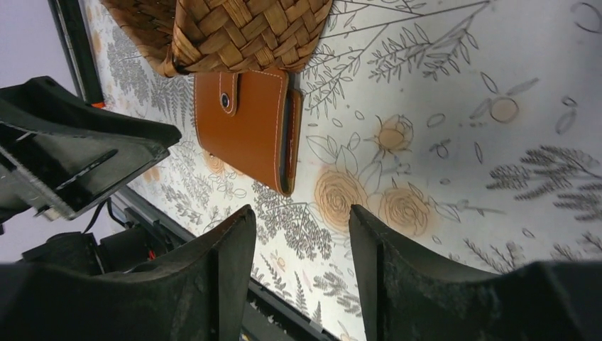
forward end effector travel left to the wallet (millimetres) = 82
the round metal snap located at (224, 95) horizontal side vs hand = left
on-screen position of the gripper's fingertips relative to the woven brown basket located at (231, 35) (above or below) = below
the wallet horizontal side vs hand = left
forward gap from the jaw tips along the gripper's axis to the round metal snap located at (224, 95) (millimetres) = 96
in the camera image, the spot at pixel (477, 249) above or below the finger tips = below
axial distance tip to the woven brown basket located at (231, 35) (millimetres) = 43
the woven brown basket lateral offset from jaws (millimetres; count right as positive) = -29
